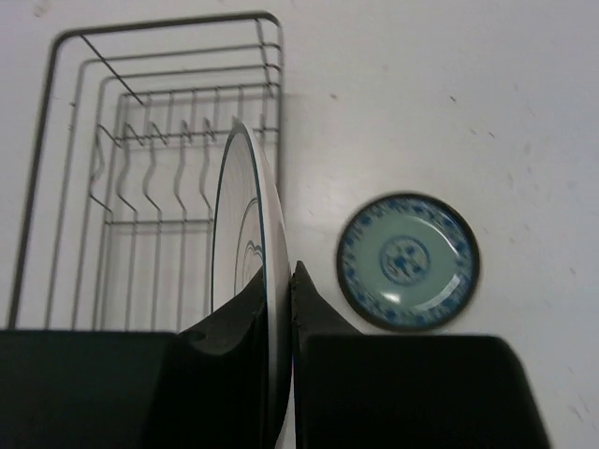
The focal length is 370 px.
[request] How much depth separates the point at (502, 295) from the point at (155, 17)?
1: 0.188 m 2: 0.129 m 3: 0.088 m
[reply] 2
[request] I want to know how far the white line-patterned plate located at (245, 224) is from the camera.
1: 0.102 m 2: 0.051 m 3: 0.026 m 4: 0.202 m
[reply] 4
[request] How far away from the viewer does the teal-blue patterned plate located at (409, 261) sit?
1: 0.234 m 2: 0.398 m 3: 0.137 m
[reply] 2
